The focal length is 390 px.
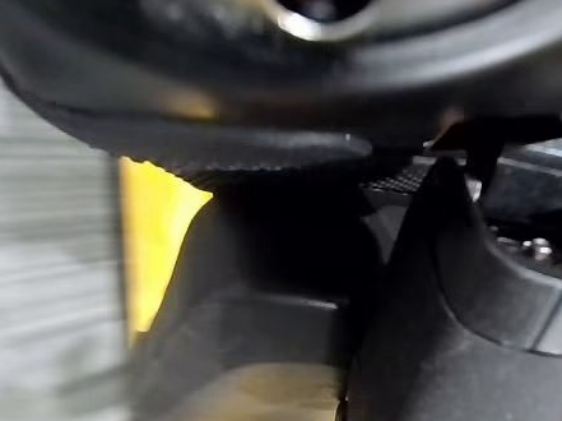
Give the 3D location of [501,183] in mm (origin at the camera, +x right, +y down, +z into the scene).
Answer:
(38, -5, 63)

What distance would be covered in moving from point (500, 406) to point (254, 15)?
74 millimetres

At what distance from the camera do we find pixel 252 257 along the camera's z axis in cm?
9.2

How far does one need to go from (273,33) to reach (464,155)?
0.04 m

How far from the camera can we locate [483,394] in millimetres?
62

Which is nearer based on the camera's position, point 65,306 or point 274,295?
point 274,295

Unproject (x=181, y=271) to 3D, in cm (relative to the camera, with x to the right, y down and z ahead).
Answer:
(-2.7, 1.8, 10.8)

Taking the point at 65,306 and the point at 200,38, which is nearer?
the point at 200,38

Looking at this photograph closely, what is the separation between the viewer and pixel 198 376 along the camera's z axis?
108 mm

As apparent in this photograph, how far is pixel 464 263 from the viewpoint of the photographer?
2.39 inches

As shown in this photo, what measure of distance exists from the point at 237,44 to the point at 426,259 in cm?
4.6

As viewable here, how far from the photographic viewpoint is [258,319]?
0.09 meters

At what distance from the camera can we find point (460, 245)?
62 mm

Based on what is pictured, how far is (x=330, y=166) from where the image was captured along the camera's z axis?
6.9cm

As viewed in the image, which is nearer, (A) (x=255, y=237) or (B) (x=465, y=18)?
(B) (x=465, y=18)

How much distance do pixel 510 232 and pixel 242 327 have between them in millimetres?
63

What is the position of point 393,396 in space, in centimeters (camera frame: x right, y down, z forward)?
(2.3, 3.9, 7.4)

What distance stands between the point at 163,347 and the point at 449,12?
0.11 m

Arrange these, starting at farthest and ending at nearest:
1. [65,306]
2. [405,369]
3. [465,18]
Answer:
1. [65,306]
2. [405,369]
3. [465,18]

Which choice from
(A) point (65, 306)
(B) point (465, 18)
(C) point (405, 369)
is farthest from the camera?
(A) point (65, 306)

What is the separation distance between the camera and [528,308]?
55mm

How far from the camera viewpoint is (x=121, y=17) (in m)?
0.05

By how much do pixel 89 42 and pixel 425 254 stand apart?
0.06 meters
